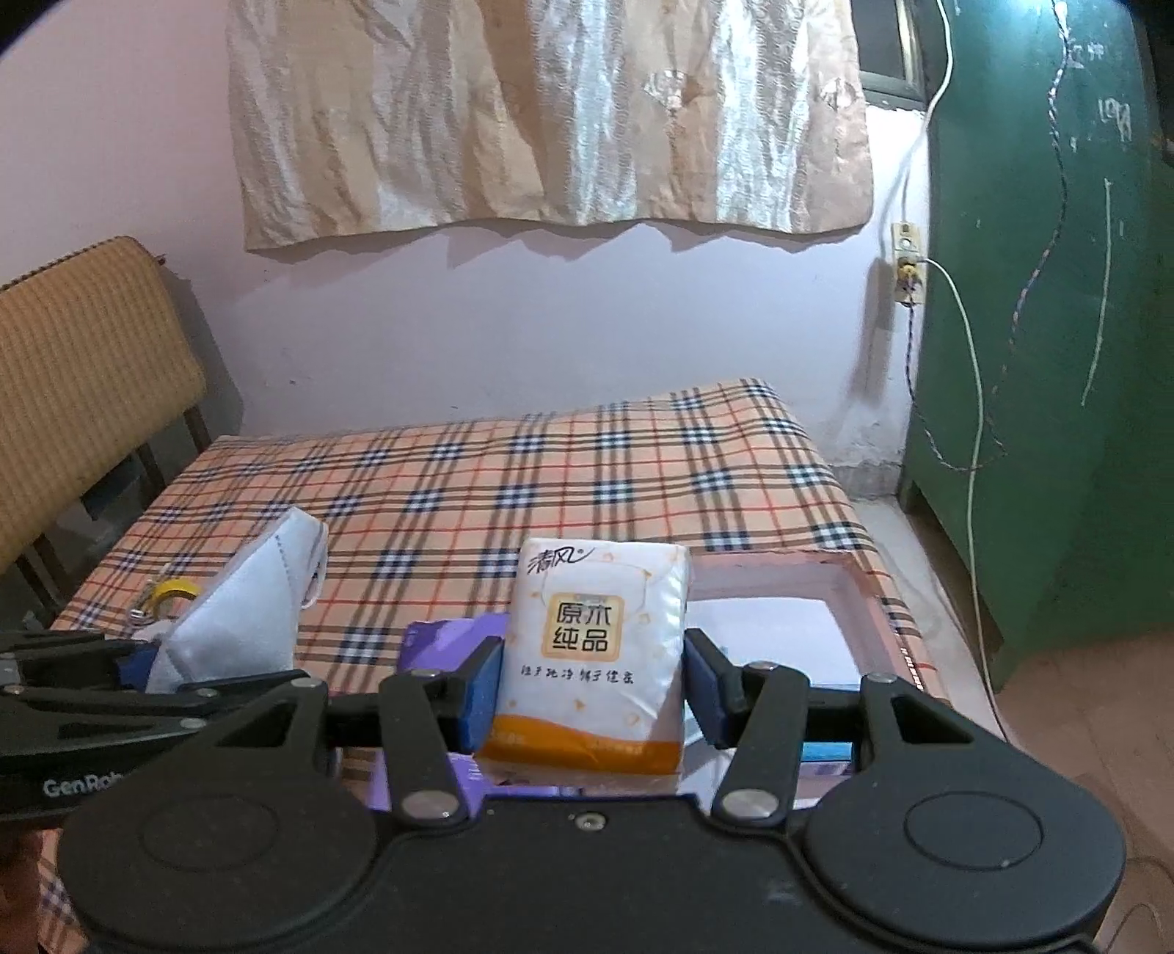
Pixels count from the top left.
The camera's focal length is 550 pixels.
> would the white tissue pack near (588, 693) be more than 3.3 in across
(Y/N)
N
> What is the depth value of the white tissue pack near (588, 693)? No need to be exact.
5 in
